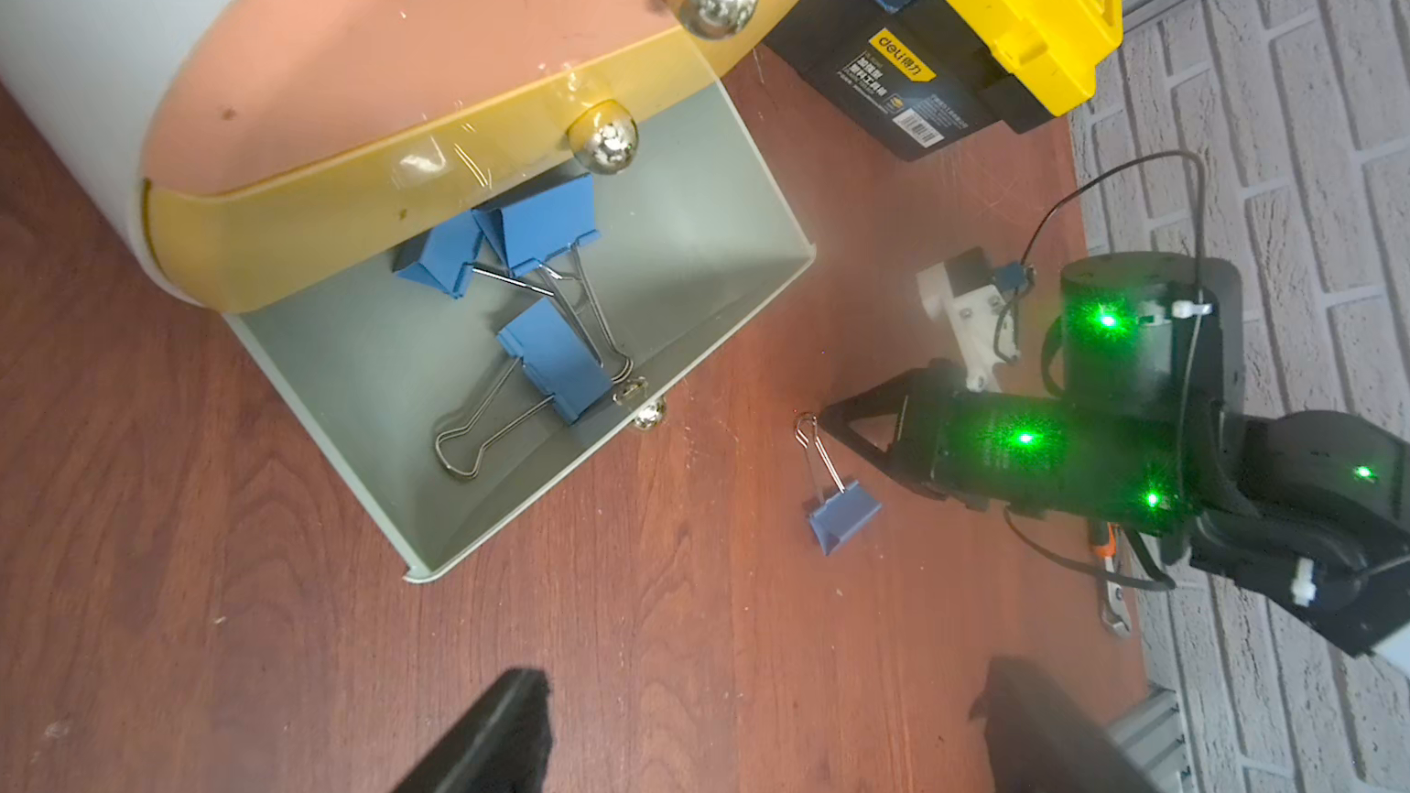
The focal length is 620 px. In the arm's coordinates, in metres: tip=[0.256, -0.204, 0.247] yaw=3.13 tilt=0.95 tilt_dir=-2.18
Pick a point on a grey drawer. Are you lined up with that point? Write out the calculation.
Grey drawer: at (724, 213)
Where the gripper would land if it went straight down: (444, 568)
Error right in the image ≈ 0.099 m
Error up in the image ≈ 0.165 m
Image right, in the arm's axes = (cos(yaw), sin(yaw)) = (cos(3.13), sin(3.13)) = (-1.000, 0.012)
Image up, in the arm's axes = (-sin(yaw), cos(yaw)) = (-0.012, -1.000)
Move = error right × image right + error up × image up = 0.099 × (-1.000, 0.012) + 0.165 × (-0.012, -1.000) = (-0.101, -0.164) m
Target = tip + move = (0.256, -0.204) + (-0.101, -0.164) = (0.155, -0.368) m
Length of the move = √((-0.101)² + (-0.164)²) = 0.193 m
Lined up (within 0.02 m)? 0.193 ≥ 0.02, so no
